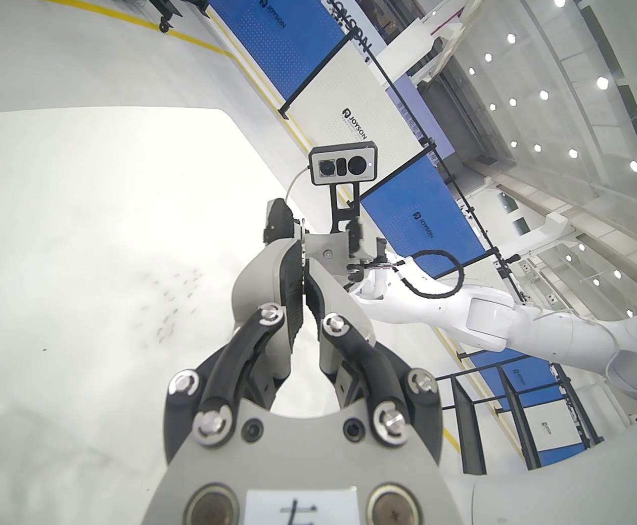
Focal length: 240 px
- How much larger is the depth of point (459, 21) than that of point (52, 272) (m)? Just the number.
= 3.77
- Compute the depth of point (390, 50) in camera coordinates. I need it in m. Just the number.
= 4.49
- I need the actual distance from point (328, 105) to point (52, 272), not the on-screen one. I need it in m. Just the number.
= 3.10
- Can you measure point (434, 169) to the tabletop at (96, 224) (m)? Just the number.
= 2.95
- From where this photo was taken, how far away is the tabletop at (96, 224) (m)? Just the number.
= 0.26
